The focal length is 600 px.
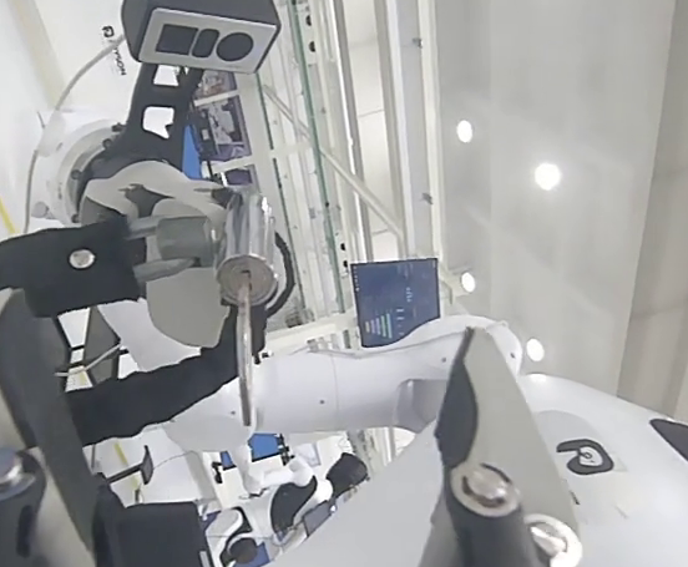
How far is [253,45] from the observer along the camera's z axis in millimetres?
289

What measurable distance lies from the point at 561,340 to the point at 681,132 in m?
1.942

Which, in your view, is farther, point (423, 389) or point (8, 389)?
point (423, 389)

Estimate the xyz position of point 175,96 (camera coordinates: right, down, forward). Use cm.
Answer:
(-9.0, -10.1, 31.6)

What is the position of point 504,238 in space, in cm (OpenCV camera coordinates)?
(140.2, -38.8, 556.7)

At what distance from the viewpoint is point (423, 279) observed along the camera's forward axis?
5890mm

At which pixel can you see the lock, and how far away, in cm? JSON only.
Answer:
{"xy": [251, 244], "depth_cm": 17.4}

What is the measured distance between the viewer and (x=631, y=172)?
14.461 feet

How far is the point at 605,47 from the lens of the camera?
426.1cm

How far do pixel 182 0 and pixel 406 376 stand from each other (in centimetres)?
40.6

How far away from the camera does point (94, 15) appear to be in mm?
3790

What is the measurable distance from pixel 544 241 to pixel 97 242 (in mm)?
5300

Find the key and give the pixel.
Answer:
[241, 349]

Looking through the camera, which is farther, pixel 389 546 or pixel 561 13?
pixel 561 13

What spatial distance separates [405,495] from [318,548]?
0.086 metres

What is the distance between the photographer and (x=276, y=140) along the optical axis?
5.829 m

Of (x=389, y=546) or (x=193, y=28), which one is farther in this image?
(x=389, y=546)

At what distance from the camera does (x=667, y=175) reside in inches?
173.32

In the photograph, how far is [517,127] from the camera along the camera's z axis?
16.494 feet
